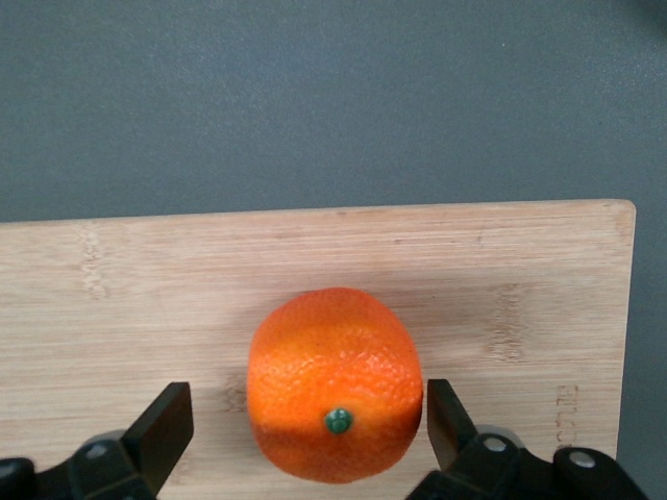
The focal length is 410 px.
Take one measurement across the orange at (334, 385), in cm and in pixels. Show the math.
Real span ≈ 5.9 cm
Opposite edges: (247, 385), (422, 385)
Span in pixels = 422 - 247 = 175 px
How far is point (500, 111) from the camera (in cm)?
17.9
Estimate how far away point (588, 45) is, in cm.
17.5
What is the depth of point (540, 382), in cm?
18.5
